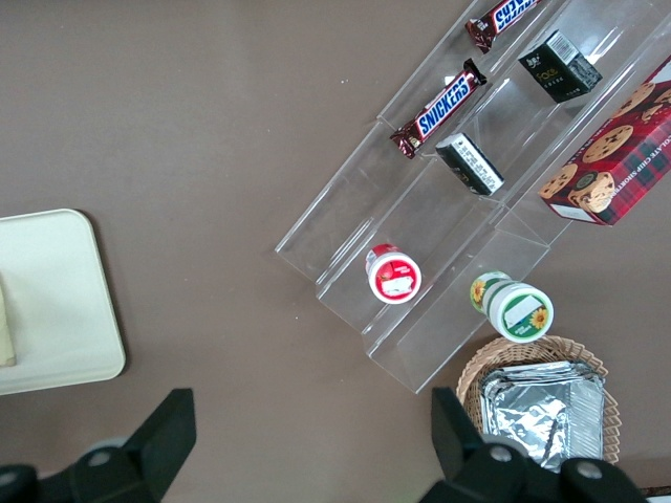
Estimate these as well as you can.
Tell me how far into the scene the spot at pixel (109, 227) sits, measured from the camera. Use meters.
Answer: 0.596 m
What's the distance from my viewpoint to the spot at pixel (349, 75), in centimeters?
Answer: 56.8 cm
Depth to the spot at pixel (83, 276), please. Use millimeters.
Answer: 604 mm
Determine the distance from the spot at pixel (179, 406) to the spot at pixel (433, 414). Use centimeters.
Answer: 8.0 cm
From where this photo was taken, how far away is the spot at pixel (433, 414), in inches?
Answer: 5.4 in
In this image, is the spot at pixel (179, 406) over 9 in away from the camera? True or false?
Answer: False
